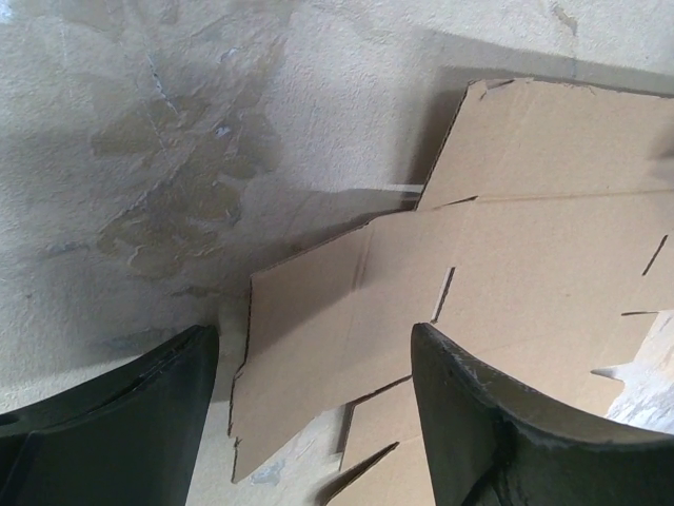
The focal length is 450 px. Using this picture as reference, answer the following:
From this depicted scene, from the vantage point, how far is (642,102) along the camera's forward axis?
0.188m

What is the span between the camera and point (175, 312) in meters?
0.141

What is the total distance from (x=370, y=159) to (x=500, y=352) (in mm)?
149

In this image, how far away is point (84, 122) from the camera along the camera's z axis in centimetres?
10.5

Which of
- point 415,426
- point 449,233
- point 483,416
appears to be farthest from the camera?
point 415,426

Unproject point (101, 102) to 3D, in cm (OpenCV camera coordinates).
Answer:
(-5.5, -3.5, 10.5)

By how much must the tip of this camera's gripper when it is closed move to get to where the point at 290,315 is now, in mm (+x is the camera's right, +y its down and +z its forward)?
(-8, -4, 12)

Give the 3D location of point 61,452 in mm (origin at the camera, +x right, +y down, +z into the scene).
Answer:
(-39, 28, 63)

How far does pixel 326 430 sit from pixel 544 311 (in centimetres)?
13.2

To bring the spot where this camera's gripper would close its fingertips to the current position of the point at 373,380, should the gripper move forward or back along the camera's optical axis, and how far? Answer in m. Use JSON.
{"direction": "forward", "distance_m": 0.053}

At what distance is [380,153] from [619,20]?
112 millimetres

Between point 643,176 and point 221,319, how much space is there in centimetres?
20.8

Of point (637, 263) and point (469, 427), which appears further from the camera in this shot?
point (637, 263)

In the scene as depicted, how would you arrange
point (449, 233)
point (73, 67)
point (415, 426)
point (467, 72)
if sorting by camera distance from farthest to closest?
point (415, 426) > point (449, 233) > point (467, 72) > point (73, 67)

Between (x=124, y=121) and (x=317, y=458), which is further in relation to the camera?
(x=317, y=458)

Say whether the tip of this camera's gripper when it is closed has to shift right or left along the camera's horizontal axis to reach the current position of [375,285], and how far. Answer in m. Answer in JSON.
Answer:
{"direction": "right", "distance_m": 0.023}

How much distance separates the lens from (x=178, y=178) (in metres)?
0.122

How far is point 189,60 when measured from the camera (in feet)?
0.359

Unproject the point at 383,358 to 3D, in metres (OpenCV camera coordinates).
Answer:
(0.020, 0.046, 0.197)

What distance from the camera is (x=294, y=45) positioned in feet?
0.393

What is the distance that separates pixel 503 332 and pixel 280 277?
0.456 feet

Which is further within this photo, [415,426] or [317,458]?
[415,426]

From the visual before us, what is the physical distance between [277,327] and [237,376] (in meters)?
0.024

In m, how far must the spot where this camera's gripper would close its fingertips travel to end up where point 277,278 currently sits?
0.021

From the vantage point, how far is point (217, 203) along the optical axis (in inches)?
5.15

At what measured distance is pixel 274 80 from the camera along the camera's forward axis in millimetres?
122

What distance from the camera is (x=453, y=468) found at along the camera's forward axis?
0.097 m
